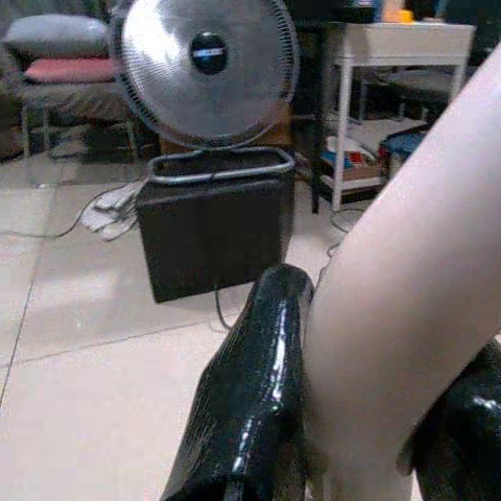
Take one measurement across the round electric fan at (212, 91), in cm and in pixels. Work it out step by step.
Real size ≈ 38.9 cm
Opposite edges: (124, 91), (293, 91)
Size in the image = 293 − 124 = 169 px
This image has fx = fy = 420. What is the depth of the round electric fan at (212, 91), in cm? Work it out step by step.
Depth = focal length × real size ÷ size in the image = 420 × 38.9 ÷ 169 = 96.7 cm
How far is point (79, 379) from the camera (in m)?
0.872
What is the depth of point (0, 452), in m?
0.747
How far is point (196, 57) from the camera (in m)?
0.953
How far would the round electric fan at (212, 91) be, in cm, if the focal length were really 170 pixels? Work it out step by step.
Depth = focal length × real size ÷ size in the image = 170 × 38.9 ÷ 169 = 39.1 cm
